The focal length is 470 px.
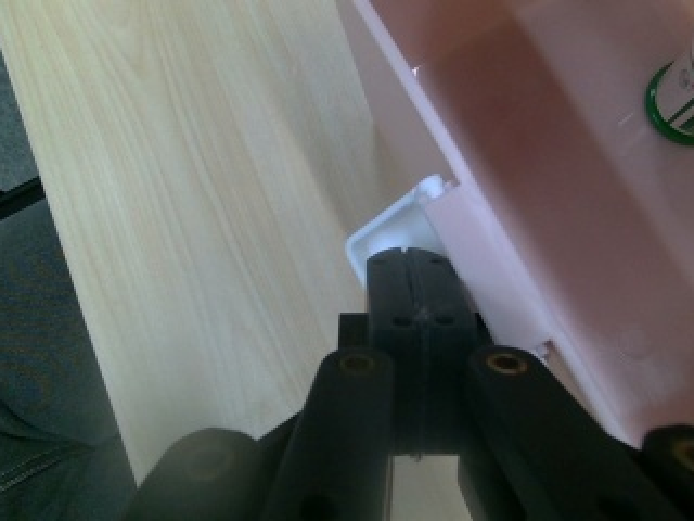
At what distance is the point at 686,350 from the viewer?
0.184m

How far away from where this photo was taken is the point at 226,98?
237 millimetres

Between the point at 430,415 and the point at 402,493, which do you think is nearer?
the point at 430,415

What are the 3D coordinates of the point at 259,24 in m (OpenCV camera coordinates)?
(-0.044, -0.119, 0.239)

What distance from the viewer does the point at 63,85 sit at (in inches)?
10.09

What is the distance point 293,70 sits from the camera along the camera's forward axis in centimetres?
23.2

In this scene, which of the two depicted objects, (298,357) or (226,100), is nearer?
(298,357)

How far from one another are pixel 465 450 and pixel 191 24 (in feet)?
0.816

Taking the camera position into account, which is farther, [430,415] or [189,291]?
[189,291]

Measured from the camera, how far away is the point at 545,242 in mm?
199

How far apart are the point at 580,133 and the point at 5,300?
1.184 ft

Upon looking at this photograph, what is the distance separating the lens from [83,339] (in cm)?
32.2

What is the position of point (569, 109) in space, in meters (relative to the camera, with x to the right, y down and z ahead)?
(0.098, -0.066, 0.203)

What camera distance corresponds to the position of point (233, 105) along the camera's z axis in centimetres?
23.6

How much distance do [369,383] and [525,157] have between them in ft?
0.547

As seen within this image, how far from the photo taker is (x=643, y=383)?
0.186 m

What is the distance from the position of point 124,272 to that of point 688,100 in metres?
0.254
